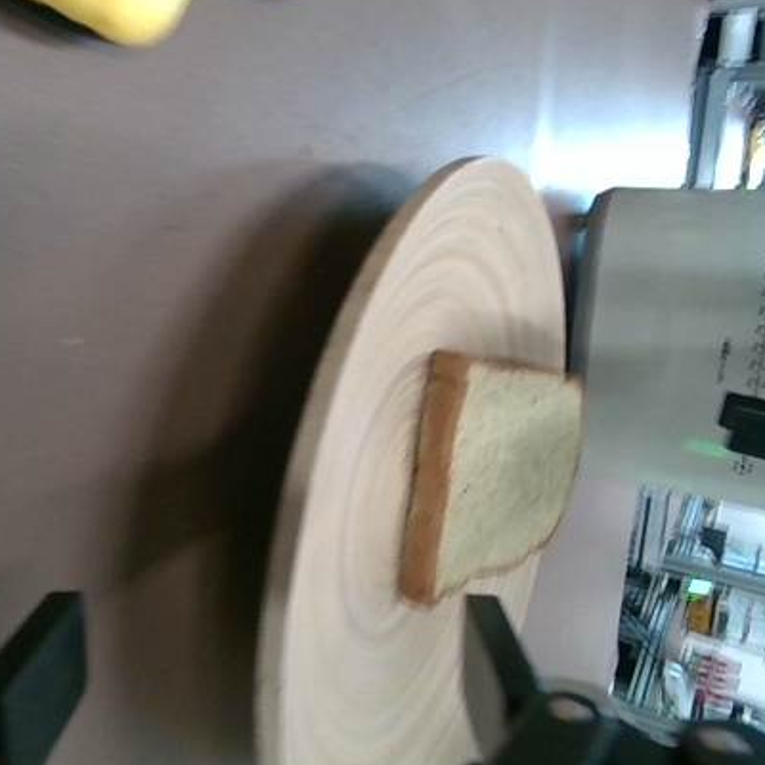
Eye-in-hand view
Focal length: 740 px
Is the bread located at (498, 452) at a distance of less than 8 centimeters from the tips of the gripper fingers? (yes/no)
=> no
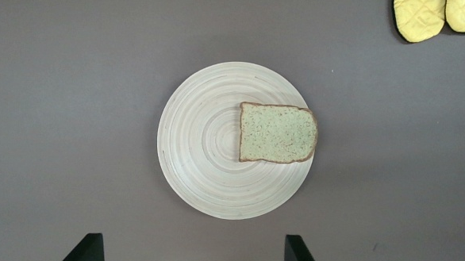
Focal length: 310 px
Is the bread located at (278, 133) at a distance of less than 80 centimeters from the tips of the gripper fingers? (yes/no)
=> yes
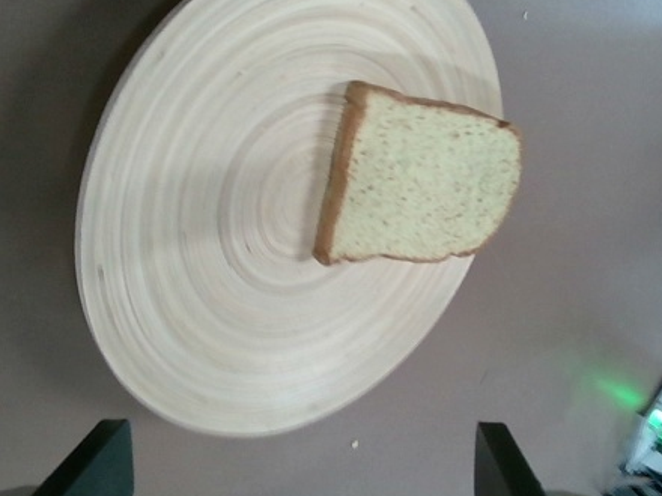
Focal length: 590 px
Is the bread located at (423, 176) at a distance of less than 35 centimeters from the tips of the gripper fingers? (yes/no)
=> yes
